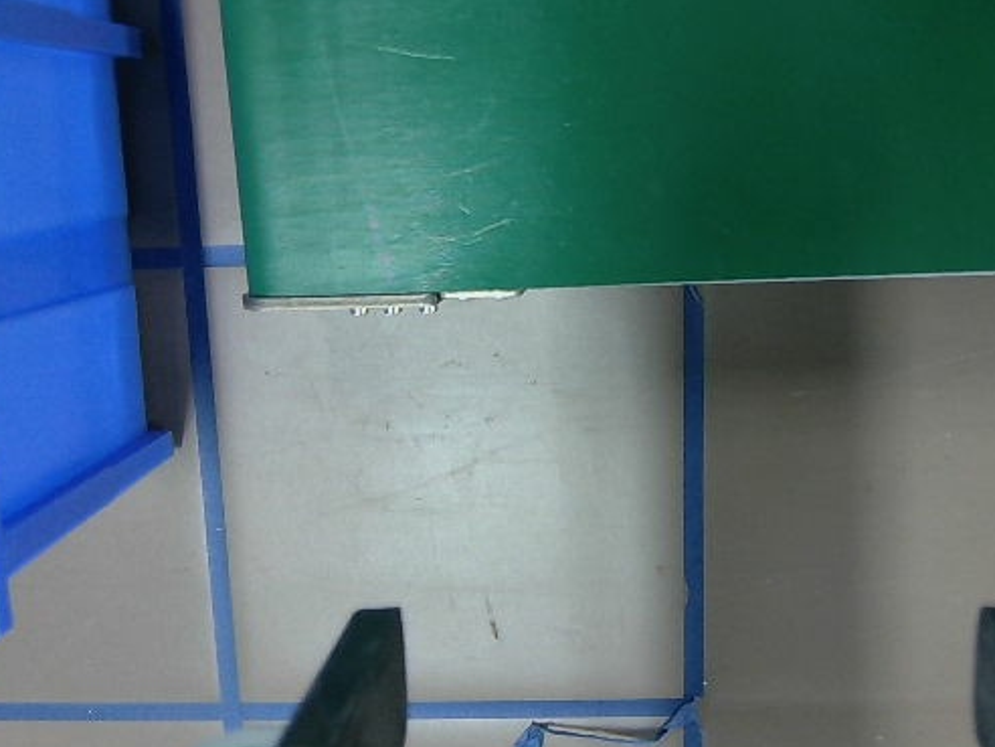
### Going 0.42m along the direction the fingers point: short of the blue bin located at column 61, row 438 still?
No

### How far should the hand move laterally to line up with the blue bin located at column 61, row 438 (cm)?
left 24.6

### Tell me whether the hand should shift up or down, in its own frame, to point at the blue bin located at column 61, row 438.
down

